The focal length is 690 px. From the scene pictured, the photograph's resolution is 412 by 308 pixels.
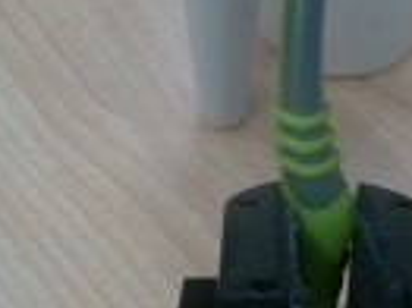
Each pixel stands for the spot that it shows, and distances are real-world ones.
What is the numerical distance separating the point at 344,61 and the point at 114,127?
3.38 inches

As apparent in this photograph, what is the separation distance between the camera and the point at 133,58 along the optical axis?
0.868 ft

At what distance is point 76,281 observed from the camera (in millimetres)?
229

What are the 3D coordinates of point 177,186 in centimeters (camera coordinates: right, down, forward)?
(-1.0, 1.2, 24.2)

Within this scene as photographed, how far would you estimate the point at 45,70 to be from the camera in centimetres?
26.3

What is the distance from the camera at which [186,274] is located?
229 millimetres

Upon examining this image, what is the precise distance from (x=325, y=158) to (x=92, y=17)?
0.203 meters

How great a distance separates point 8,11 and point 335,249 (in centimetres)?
21.7

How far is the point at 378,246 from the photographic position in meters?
0.085

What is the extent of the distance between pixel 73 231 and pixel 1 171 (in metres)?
0.035

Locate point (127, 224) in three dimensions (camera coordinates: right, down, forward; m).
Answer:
(-0.027, 0.025, 0.237)

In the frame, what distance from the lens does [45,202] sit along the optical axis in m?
0.241

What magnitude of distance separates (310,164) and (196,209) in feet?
0.509

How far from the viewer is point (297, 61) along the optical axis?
8.3cm

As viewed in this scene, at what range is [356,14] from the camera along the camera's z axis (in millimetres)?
219

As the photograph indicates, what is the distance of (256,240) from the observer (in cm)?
8.5

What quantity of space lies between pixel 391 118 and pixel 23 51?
0.460 feet

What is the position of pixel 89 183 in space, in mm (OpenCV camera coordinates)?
(-40, 11, 243)
